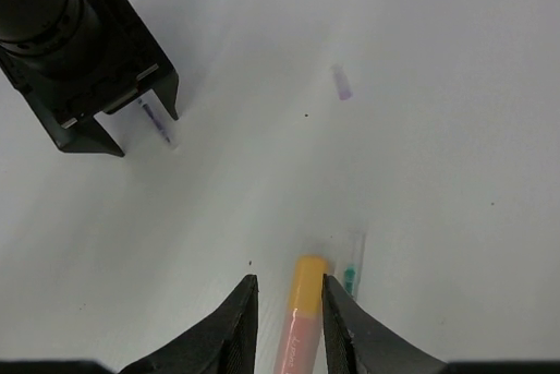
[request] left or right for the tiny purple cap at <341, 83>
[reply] I'm going with right.
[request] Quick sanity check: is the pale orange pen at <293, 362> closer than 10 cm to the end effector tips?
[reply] No
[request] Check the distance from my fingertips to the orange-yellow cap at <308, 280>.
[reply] Around 16.7 cm, I'd say.
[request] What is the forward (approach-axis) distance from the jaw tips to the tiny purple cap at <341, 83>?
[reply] Approx. 25.8 cm.
